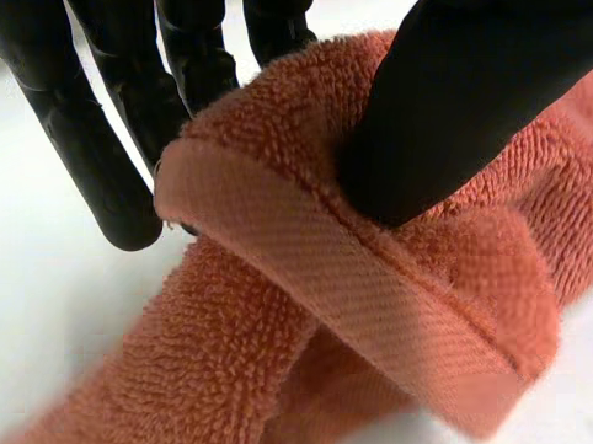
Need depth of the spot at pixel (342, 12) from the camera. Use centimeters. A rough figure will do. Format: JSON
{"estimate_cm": 46}
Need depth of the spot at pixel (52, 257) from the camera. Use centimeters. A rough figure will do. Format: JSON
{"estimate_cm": 25}
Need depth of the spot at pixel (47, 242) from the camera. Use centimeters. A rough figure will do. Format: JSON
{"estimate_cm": 26}
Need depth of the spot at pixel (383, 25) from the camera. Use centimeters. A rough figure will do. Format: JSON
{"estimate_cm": 42}
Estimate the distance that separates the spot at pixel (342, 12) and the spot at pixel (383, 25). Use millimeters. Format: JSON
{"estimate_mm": 60}
